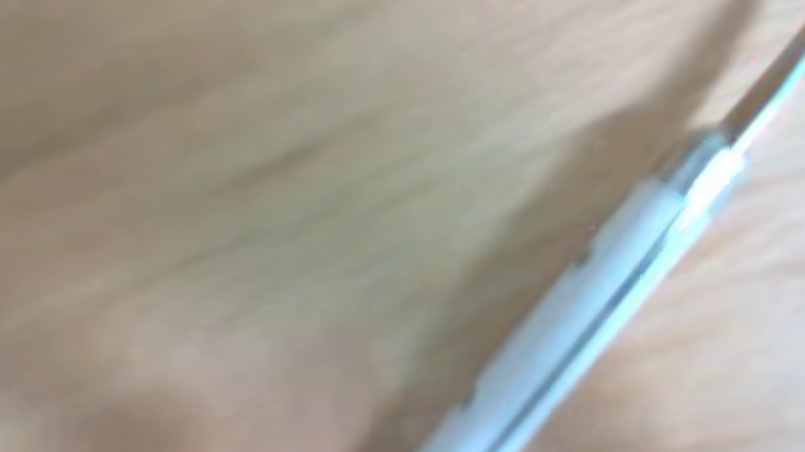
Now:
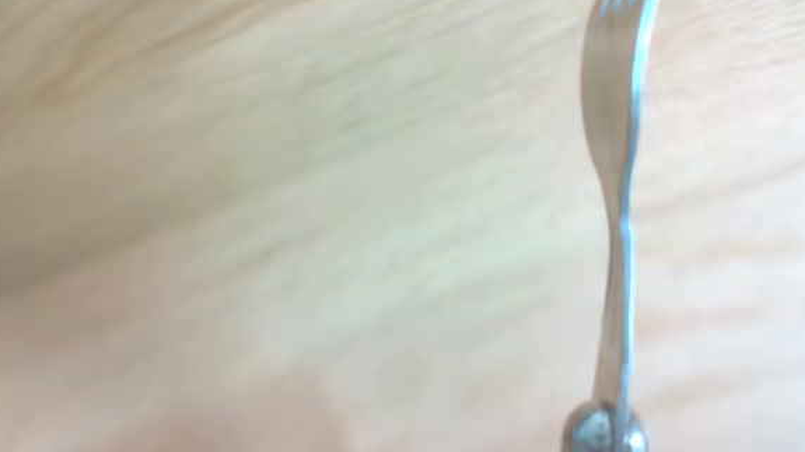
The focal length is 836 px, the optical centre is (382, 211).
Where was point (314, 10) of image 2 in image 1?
out of view
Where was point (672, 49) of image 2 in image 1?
out of view
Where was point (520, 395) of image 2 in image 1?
[642, 427]
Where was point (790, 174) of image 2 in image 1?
out of view
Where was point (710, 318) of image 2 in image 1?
out of view
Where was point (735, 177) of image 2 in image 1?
out of view
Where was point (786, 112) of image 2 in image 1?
out of view
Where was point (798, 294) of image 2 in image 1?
out of view
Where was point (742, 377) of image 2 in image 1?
out of view
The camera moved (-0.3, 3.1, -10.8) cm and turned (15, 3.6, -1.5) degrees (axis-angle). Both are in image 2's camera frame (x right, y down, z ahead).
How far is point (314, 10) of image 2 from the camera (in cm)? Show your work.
Match in image 1: out of view, so can't triangulate
Depth by eye ≈ 28.7 cm
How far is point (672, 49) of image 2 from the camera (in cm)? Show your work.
Match in image 1: out of view, so can't triangulate
Depth by eye ≈ 28.2 cm
